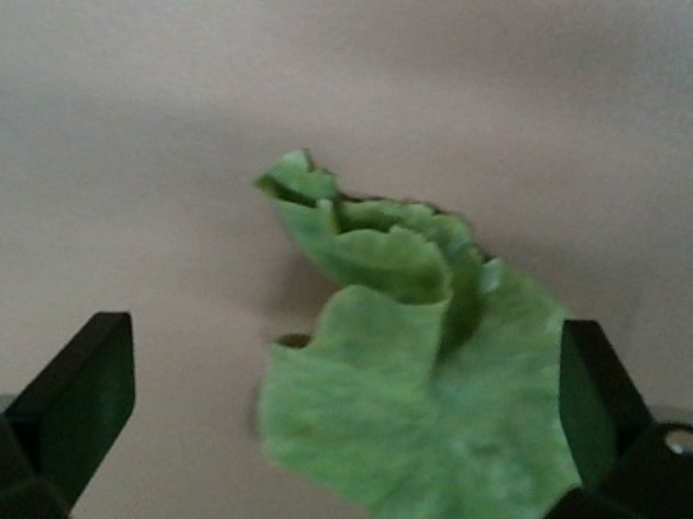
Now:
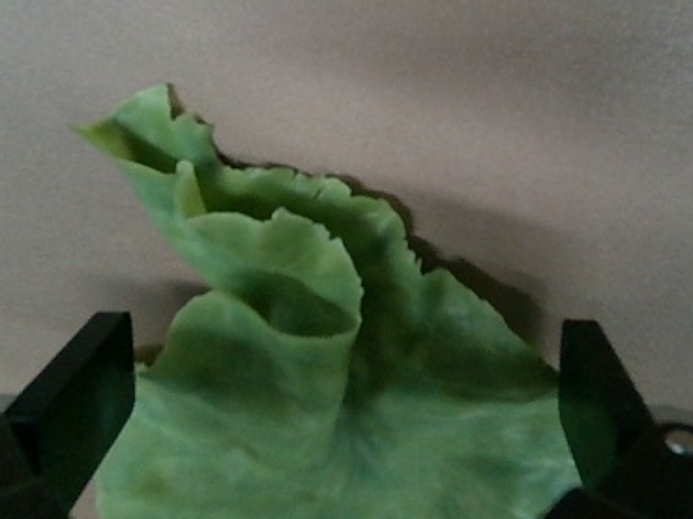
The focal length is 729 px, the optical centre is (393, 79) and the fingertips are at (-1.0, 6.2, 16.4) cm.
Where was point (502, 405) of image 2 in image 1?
[545, 349]
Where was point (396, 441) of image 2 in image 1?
[474, 380]
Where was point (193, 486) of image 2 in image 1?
[332, 427]
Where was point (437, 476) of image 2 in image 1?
[501, 406]
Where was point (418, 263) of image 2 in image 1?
[481, 255]
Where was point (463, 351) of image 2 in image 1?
[516, 313]
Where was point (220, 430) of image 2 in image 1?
[348, 387]
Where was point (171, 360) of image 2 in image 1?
[322, 339]
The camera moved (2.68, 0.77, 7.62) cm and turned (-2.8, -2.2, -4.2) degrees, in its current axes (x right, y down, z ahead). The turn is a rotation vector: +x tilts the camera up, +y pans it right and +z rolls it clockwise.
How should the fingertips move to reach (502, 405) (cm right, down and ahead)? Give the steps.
Match in image 1: (545, 349)
Lens distortion: small
Corrected for the turn = (545, 349) rotated by (2.8, 2.2, 4.2) degrees = (553, 322)
Disparity in y = 322 − 405 = -83 px
Pixels from centre = 322 − 79 = 243 px
Depth = (focal length × move down − pixels from centre × move ahead) ÷ disparity = (729 × 0.77 − 243 × 7.62) ÷ (-83) = (561.33 − 1851.66) ÷ (-83) = -1290.33 ÷ (-83) = 15.5 cm
Right of the camera = (x − centre x) × depth ÷ focal length = (502 − 393) × 15.5 ÷ 729 = 2.3 cm
Down from the camera = (y − centre y) × depth ÷ focal length = (405 − 79) × 15.5 ÷ 729 = 6.9 cm
Offset = (right, down, depth) − fingertips = (2.3, 6.9, 15.5) − (-1.0, 6.2, 16.4) = (3.3, 0.7, -0.9) cm
If I closed now, would that point be between the fingertips? maybe
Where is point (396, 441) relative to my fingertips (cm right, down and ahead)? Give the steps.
Match in image 1: (474, 380)
Lens distortion: small
Corrected for the turn = (474, 380) rotated by (2.8, 2.2, 4.2) degrees = (480, 346)
Disparity in y = 346 − 441 = -95 px
Pixels from centre = 346 − 79 = 267 px
Depth = (focal length × move down − pixels from centre × move ahead) ÷ disparity = (729 × 0.77 − 267 × 7.62) ÷ (-95) = (561.33 − 2034.54) ÷ (-95) = -1473.21 ÷ (-95) = 15.5 cm
Right of the camera = (x − centre x) × depth ÷ focal length = (396 − 393) × 15.5 ÷ 729 = 0.1 cm
Down from the camera = (y − centre y) × depth ÷ focal length = (441 − 79) × 15.5 ÷ 729 = 7.7 cm
Offset = (right, down, depth) − fingertips = (0.1, 7.7, 15.5) − (-1.0, 6.2, 16.4) = (1.1, 1.5, -0.9) cm
If I closed now, would that point be between the fingertips? maybe
